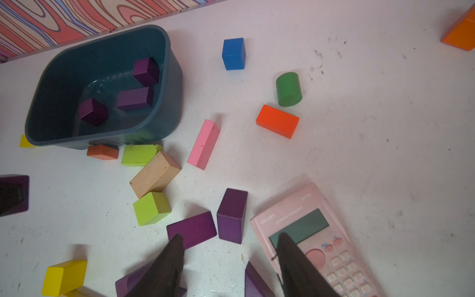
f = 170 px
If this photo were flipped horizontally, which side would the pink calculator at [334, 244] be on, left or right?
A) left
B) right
A)
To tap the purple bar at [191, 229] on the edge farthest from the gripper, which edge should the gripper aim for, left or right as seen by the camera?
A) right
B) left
B)
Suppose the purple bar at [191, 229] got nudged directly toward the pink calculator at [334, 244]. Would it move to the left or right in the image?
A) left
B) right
B)
